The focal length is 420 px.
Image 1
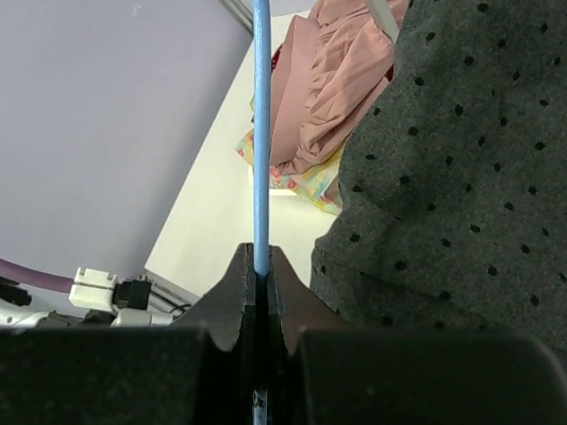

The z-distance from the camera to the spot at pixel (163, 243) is 94.0 cm.
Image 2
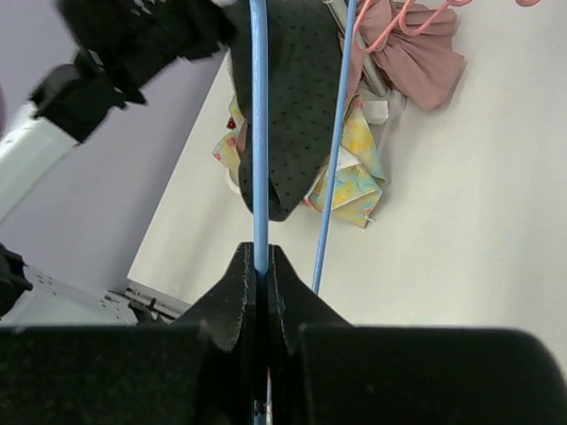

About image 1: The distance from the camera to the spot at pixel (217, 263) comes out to 81.6 cm.
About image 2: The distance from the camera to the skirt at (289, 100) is 56.0 cm.
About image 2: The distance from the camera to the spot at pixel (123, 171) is 96.7 cm.
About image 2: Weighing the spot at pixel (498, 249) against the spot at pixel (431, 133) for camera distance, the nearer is the spot at pixel (498, 249).
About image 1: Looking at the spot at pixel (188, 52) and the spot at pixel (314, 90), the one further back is the spot at pixel (188, 52).
